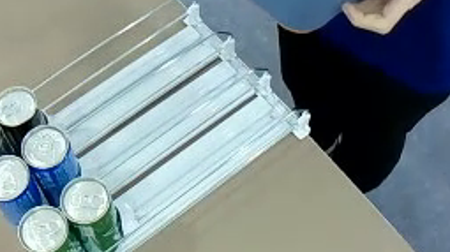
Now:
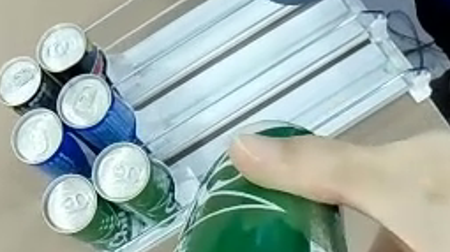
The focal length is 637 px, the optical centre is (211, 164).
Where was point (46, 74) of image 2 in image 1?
[4, 129]
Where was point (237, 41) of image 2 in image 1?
[148, 102]
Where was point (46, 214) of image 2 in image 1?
[22, 241]
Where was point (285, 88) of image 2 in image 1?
[193, 137]
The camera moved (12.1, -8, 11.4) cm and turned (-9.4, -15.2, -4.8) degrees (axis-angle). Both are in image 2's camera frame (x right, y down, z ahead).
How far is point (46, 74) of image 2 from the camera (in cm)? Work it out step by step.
Match in image 1: (4, 129)
Lens distortion: too large to triangulate
Depth by eye ≈ 60.6 cm
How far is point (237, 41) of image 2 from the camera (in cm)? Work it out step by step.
Match in image 1: (148, 102)
Lens distortion: small
With the camera's turn undone = (148, 102) rotated by (9.4, 15.2, 4.8) degrees = (329, -6)
Shift in x = 329 − 237 = 92 px
Pixels from centre = 329 − 211 = 118 px
Depth = (focal length × move right − pixels from centre × move ahead) ÷ shift = (637 × 12.1 − 118 × 11.4) ÷ 92 = (7707.7 − 1345.2) ÷ 92 = 6362.5 ÷ 92 = 69.2 cm
